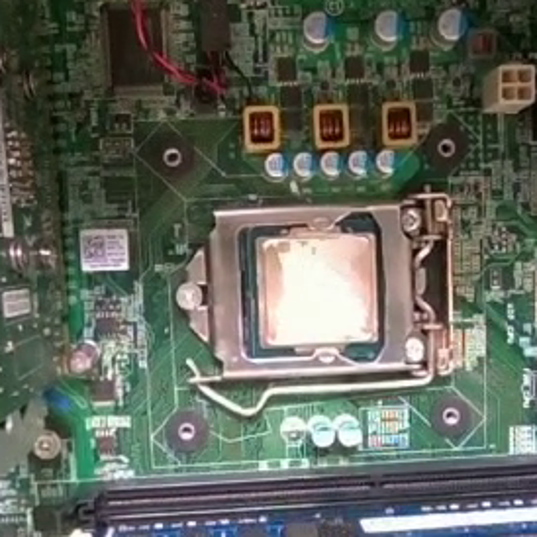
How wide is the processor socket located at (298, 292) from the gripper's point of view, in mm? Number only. 46
